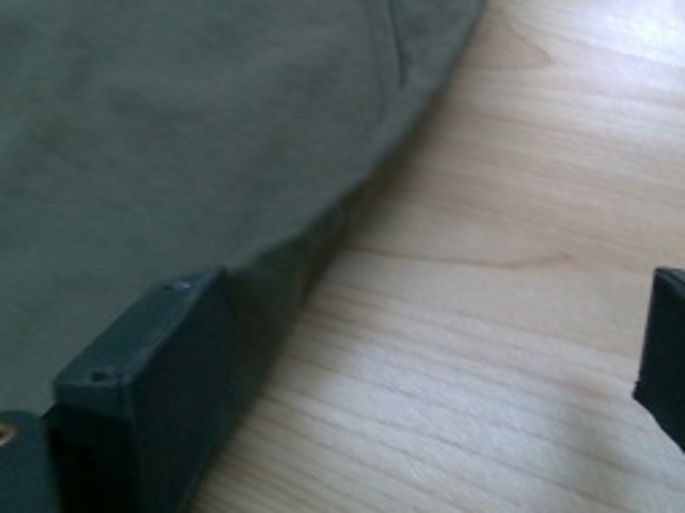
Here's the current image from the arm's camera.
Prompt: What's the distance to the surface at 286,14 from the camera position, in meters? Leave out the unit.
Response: 0.180

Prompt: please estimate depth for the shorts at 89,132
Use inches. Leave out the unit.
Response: 6.7

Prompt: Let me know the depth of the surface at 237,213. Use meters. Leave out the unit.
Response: 0.144

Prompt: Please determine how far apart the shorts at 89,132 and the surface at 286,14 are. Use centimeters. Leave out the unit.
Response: 6.7

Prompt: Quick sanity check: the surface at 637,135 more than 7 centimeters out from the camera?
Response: yes

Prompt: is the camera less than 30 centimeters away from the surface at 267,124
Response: yes

